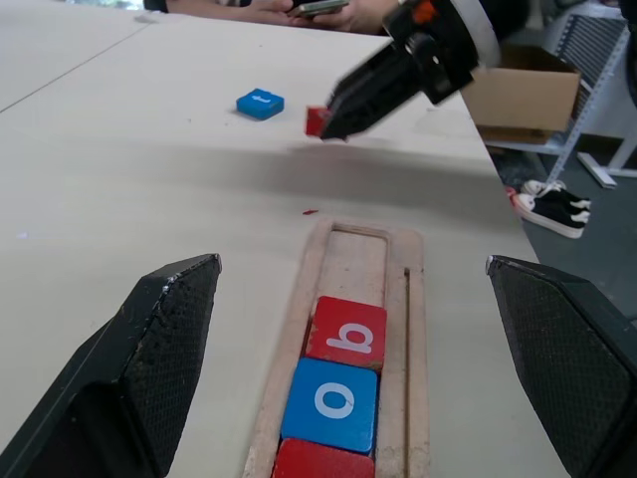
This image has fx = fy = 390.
> Point (377, 459) to point (318, 281), how far? Use cm.
8.5 centimeters
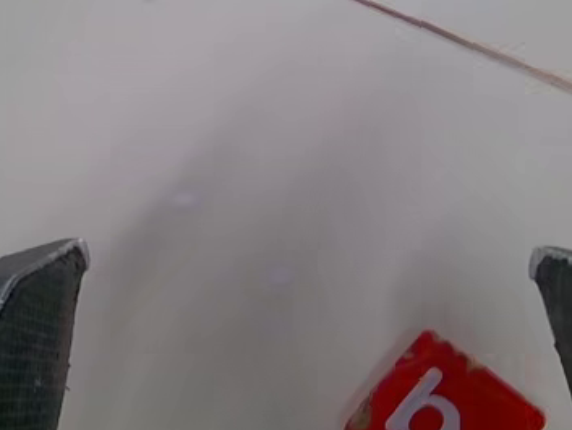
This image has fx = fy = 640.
> Point (324, 239) to point (216, 138), how far? Use cm.
4.6 centimeters
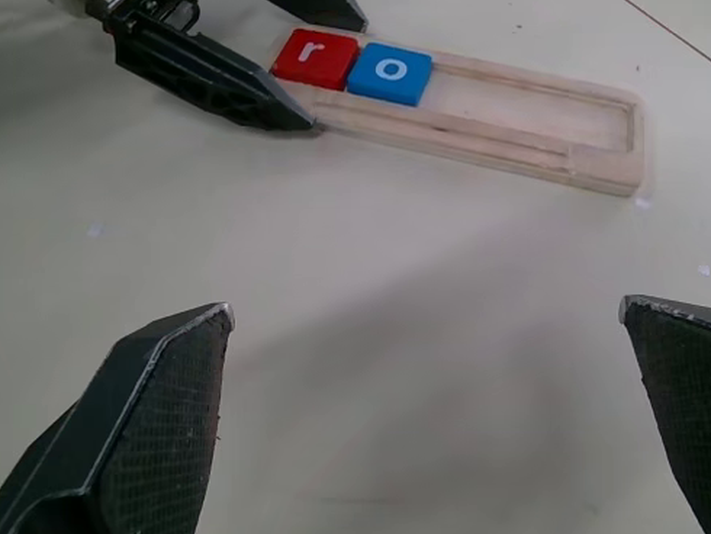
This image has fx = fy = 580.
> Point (348, 145) to point (333, 39), how far? Use cm.
6.5 centimeters
